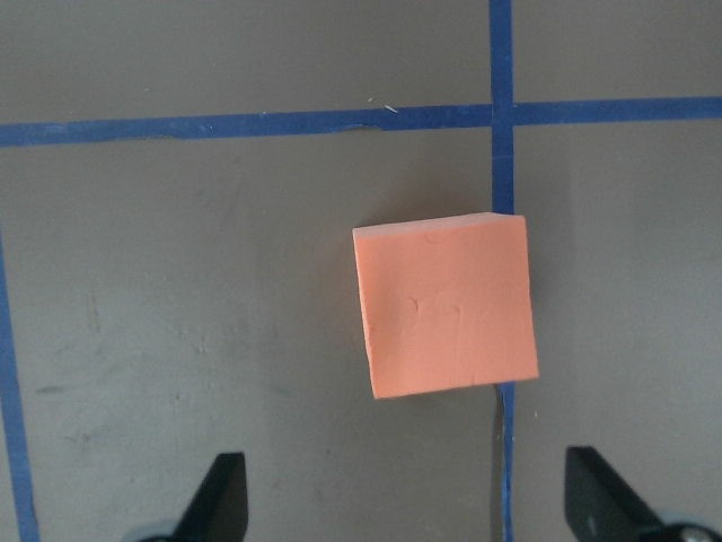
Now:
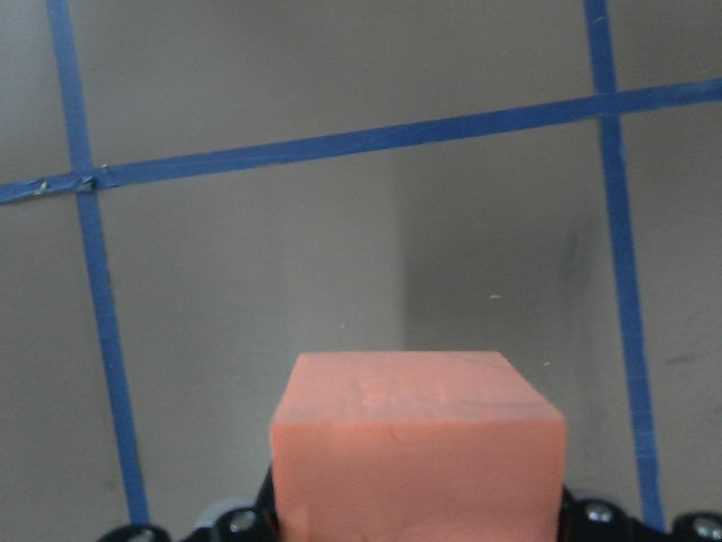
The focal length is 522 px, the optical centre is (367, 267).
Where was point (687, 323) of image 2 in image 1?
[61, 355]
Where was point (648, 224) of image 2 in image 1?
[18, 258]
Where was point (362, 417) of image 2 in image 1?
moved
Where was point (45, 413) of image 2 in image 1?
out of view
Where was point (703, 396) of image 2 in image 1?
[79, 425]
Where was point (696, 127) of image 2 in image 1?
[61, 167]
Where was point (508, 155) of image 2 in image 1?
out of view
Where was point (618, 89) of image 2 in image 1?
out of view
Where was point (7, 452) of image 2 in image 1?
out of view
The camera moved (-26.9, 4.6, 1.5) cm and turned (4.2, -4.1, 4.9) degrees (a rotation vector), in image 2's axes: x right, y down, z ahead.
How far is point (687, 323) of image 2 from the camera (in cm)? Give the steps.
In image 1: (61, 355)
Lens distortion: small
With the camera's turn undone = (61, 355) rotated by (-4.2, 4.1, -4.9) degrees = (115, 415)
Shift in x = 115 - 687 = -572 px
Pixels from centre = 115 - 367 = -252 px
Depth = (focal length × move right - pixels from centre × move ahead) / shift = (522 × (-26.9) - (-252) × 1.5) / (-572) = (-14041.8 - (-378)) / (-572) = -13663.8 / (-572) = 23.9 cm
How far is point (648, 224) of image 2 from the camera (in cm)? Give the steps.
In image 1: (18, 258)
Lens distortion: small
With the camera's turn undone = (18, 258) rotated by (-4.2, 4.1, -4.9) degrees = (71, 323)
Shift in x = 71 - 648 = -577 px
Pixels from centre = 71 - 367 = -296 px
Depth = (focal length × move right - pixels from centre × move ahead) / shift = (522 × (-26.9) - (-296) × 1.5) / (-577) = (-14041.8 - (-444)) / (-577) = -13597.8 / (-577) = 23.6 cm
